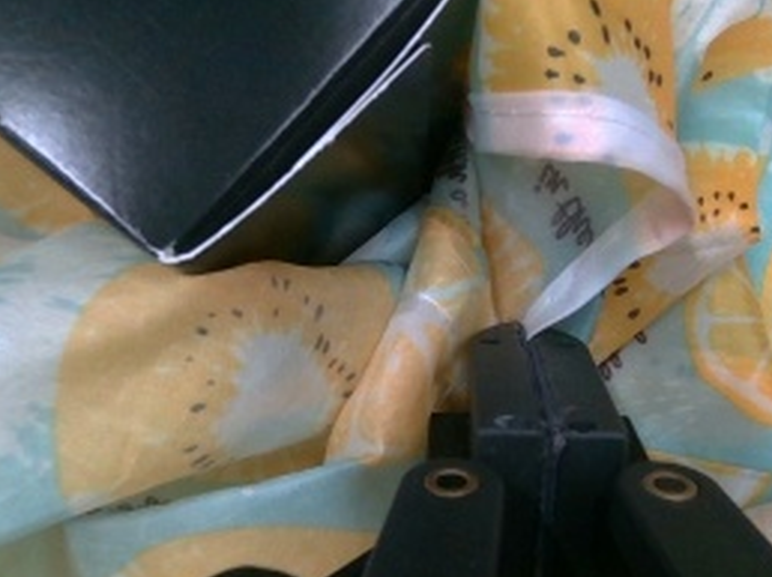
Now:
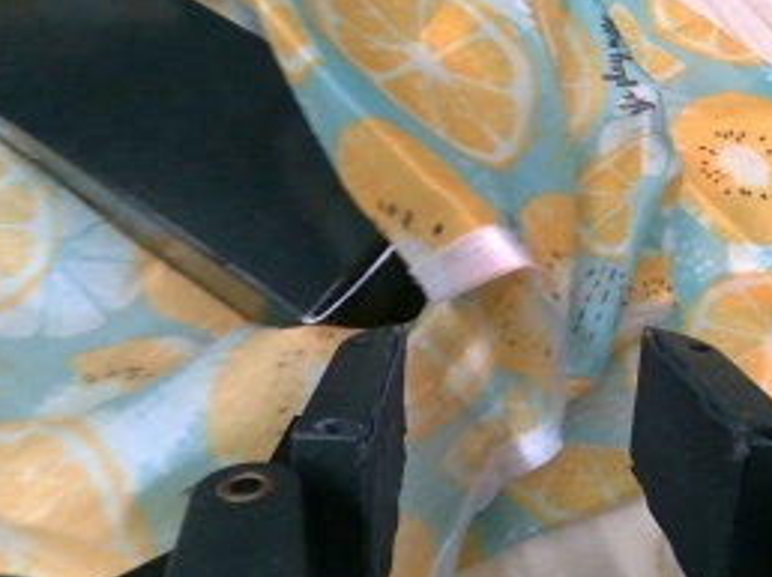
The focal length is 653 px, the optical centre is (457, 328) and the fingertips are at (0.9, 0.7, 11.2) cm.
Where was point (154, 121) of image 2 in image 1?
out of view
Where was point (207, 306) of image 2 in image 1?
[32, 179]
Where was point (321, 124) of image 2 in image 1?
out of view
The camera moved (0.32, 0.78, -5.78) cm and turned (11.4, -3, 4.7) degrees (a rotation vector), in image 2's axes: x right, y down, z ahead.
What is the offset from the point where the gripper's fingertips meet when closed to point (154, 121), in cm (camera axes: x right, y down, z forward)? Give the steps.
Same point in image 1: out of view, so can't triangulate
Estimated depth ≈ 13.6 cm
Right of the camera = (x - centre x) · depth / focal length = (154 - 457) · 13.6 / 653 = -6.3 cm
Down from the camera = (y - centre y) · depth / focal length = (121 - 328) · 13.6 / 653 = -4.3 cm
From the fingertips = (right, down, depth) - fingertips = (-6.3, -4.3, 13.6) - (0.9, 0.7, 11.2) = (-7.2, -5.0, 2.4) cm
Between the fingers? no
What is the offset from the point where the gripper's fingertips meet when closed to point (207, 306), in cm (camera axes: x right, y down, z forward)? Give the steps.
Same point in image 1: (32, 179)
Lens distortion: small
With the camera's turn undone = (32, 179) rotated by (-11.4, 3, -4.7) degrees = (82, 346)
Disparity in x = 82 - 207 = -125 px
Pixels from centre = 82 - 457 = -375 px
Depth = (focal length · move right - pixels from centre · move ahead) / disparity = (653 · 0.32 - (-375) · (-5.78)) / (-125) = (208.96 - 2167.5) / (-125) = -1958.54 / (-125) = 15.7 cm
Right of the camera = (x - centre x) · depth / focal length = (207 - 457) · 15.7 / 653 = -6.0 cm
Down from the camera = (y - centre y) · depth / focal length = (306 - 328) · 15.7 / 653 = -0.5 cm
From the fingertips = (right, down, depth) - fingertips = (-6.0, -0.5, 15.7) - (0.9, 0.7, 11.2) = (-6.9, -1.2, 4.5) cm
Between the fingers? no
